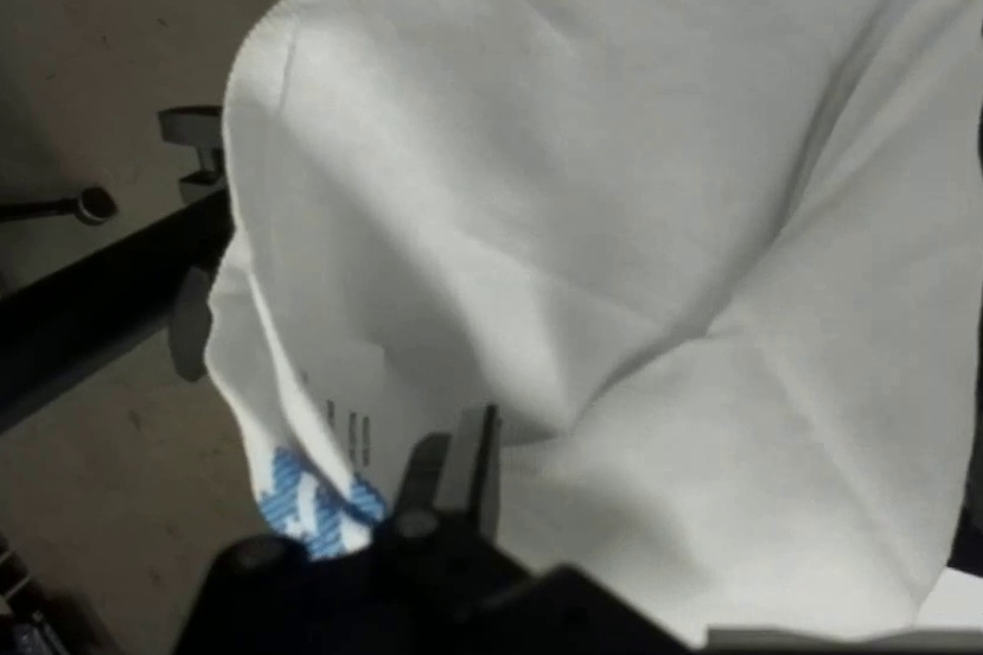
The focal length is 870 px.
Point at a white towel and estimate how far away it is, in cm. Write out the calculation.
Location: (601, 126)
Opposite edges: (228, 249), (979, 290)
Size in the image = sqrt((979 - 228)^2 + (290 - 249)^2) = 752 px
Actual size ≈ 16.8 cm
Depth = focal length * actual size / size in the image = 870 * 16.8 / 752 = 19.4 cm
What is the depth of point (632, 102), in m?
0.203
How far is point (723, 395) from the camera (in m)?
0.179
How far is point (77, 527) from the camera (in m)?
2.101
